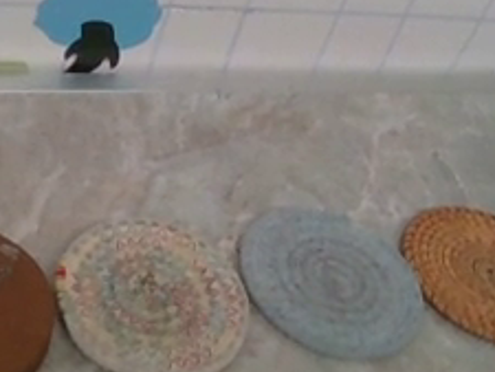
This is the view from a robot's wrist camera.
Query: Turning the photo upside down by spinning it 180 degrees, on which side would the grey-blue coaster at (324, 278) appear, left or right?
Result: left
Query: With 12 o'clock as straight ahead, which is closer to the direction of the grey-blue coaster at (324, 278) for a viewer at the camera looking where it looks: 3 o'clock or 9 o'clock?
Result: 3 o'clock
